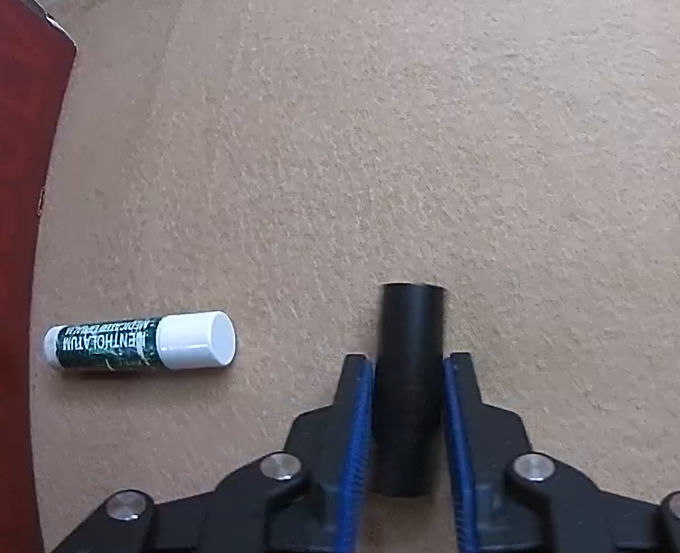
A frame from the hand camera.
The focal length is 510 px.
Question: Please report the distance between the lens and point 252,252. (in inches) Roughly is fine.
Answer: 6 inches.

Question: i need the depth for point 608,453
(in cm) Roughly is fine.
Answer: 11 centimeters.

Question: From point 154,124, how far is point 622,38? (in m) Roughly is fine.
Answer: 0.16 meters.

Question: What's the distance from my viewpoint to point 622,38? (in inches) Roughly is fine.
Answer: 5 inches.

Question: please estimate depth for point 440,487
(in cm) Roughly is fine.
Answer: 12 centimeters.

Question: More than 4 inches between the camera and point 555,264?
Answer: Yes.

